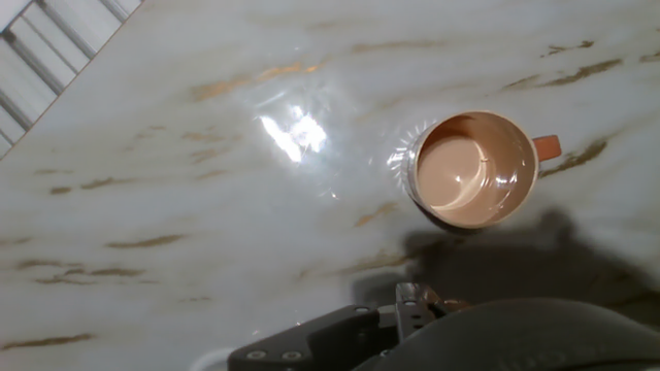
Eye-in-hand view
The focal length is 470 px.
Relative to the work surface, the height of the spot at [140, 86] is 0.0 centimeters.
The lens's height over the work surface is 42.4 centimeters.
